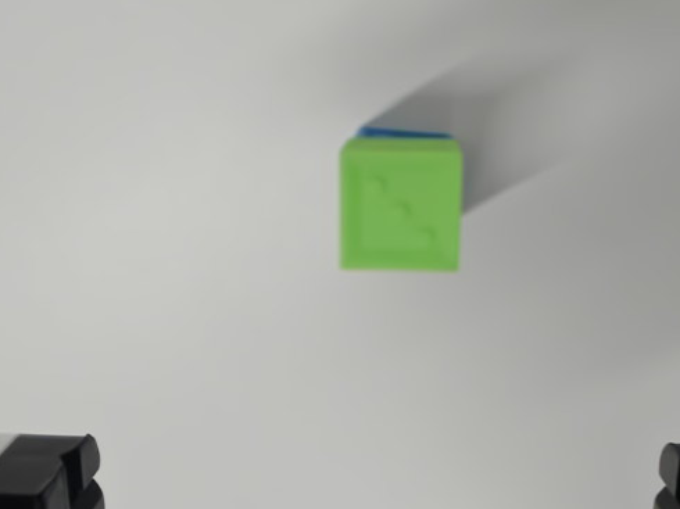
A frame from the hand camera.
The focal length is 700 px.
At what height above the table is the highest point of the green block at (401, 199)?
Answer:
10.5 centimeters.
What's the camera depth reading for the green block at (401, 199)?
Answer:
30.8 centimeters.
